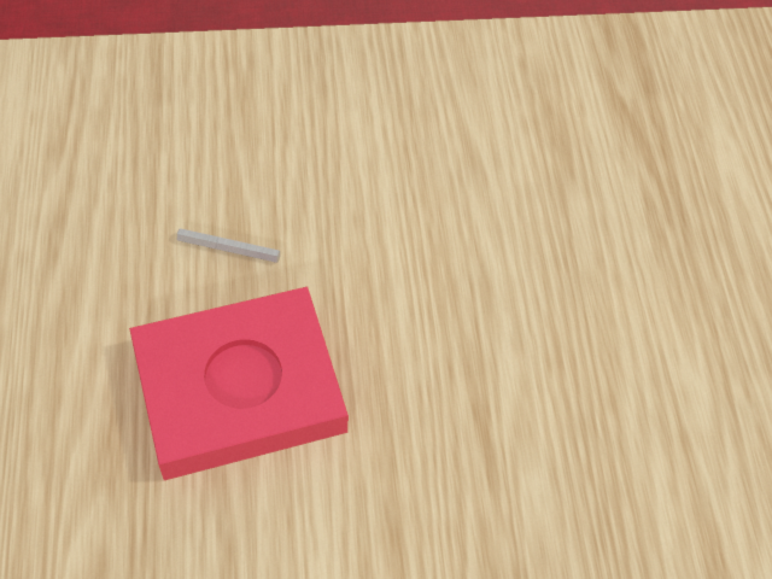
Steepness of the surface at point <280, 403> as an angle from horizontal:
0 deg
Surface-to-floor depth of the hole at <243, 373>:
0.005 meters
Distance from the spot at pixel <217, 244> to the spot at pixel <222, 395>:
0.077 meters
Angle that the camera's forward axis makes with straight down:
32 deg
